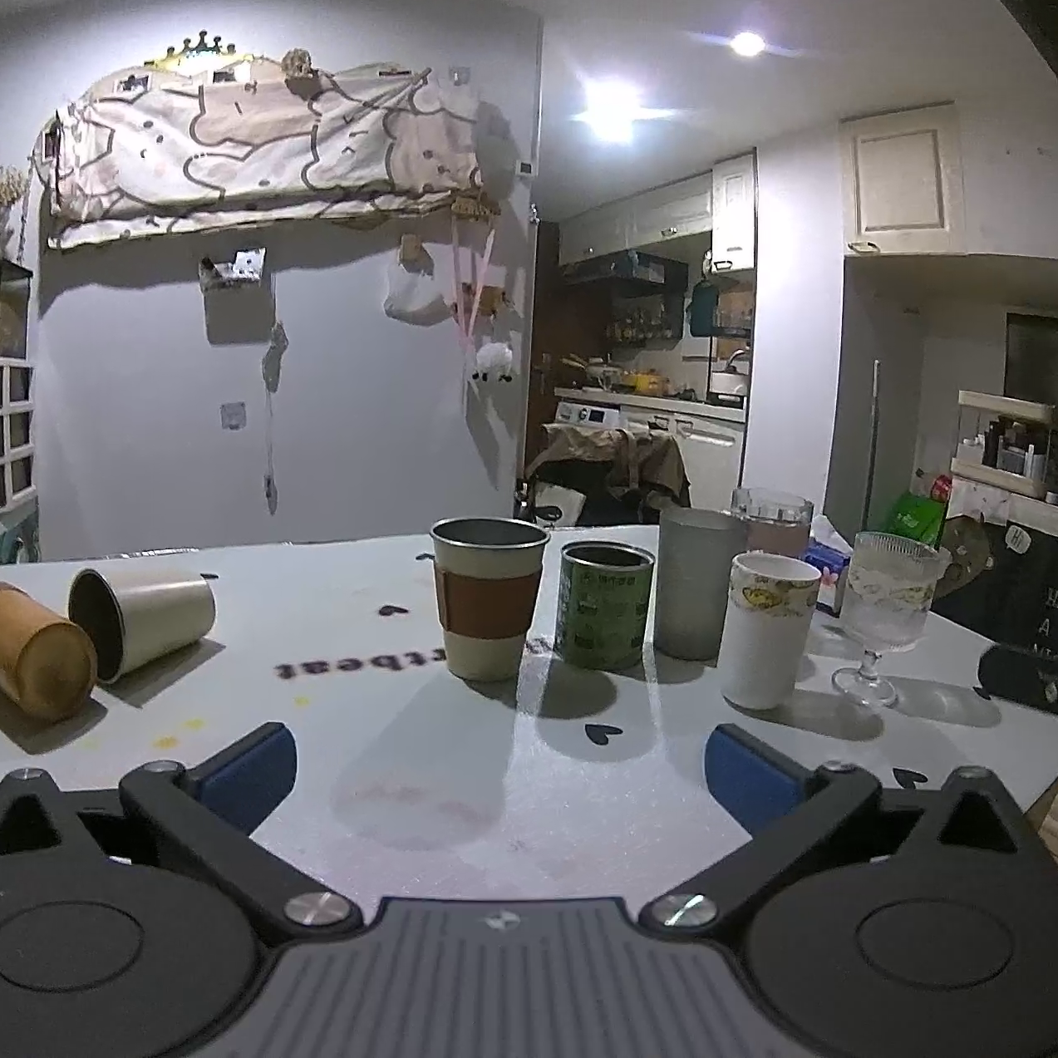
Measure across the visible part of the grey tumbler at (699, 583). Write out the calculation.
Real size ≈ 12.5 cm
Endpoints: (694, 660), (705, 509)
Size in pixels = √((705 - 694)² + (660 - 509)²) = 151 px
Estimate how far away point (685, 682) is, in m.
0.449
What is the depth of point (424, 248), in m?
1.204
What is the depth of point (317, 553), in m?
0.703
